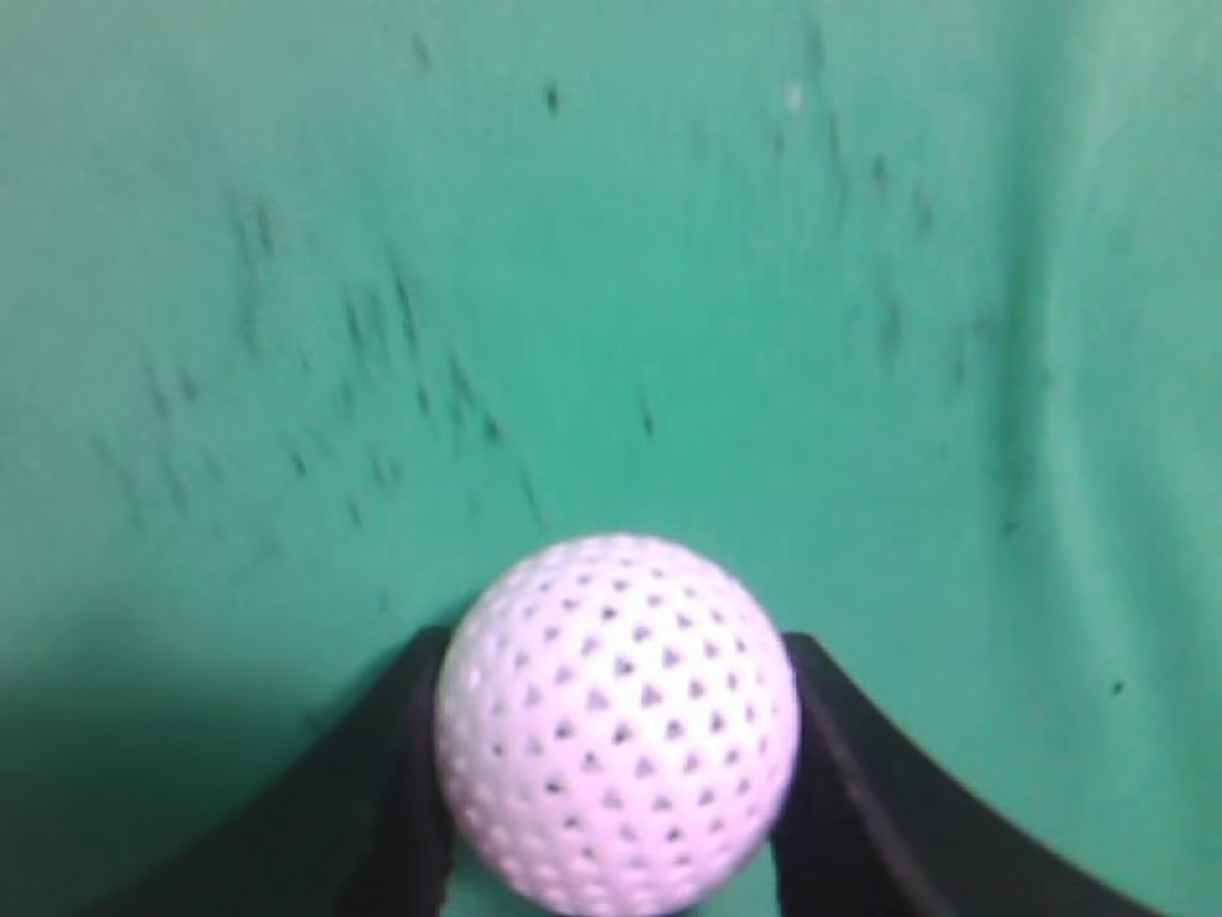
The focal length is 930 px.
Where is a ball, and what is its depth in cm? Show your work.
Location: (617, 726)
Edge pixels: (436, 725), (799, 725)
Apparent span = 799 - 436 = 363 px
Physical span ≈ 3.8 cm
Depth = focal length · physical span / apparent span = 930 · 3.8 / 363 = 9.7 cm
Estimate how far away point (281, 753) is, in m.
0.143
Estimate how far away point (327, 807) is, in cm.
7.7
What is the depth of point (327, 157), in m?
0.124
